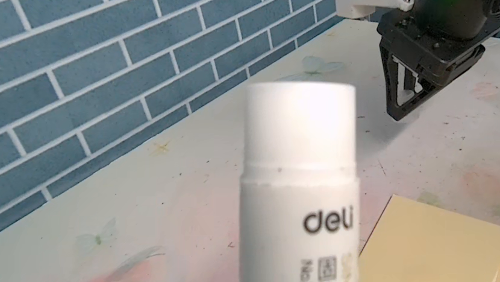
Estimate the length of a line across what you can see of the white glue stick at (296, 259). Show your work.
Real size ≈ 2.2 cm
Edge pixels: (240, 259), (357, 261)
Size in the image = sqrt((357 - 240)^2 + (261 - 259)^2) = 117 px
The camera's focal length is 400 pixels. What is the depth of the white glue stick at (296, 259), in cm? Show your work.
Distance = focal length * real size / size in the image = 400 * 2.2 / 117 = 7.5 cm
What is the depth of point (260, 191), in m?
0.075
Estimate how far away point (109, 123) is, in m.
0.549
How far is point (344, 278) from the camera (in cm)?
7.6
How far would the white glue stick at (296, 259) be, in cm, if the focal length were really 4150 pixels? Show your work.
Distance = focal length * real size / size in the image = 4150 * 2.2 / 117 = 78.0 cm
